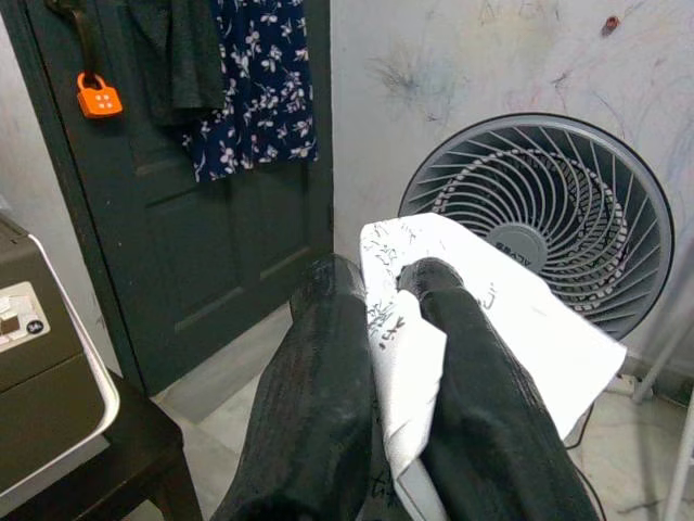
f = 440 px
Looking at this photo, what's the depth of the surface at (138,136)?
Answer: 949 mm
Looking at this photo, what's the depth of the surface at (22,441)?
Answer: 404 mm
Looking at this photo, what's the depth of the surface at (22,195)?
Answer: 804 mm
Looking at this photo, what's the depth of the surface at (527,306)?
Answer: 108 mm
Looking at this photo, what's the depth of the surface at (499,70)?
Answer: 1119 mm
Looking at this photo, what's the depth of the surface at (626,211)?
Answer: 420 mm
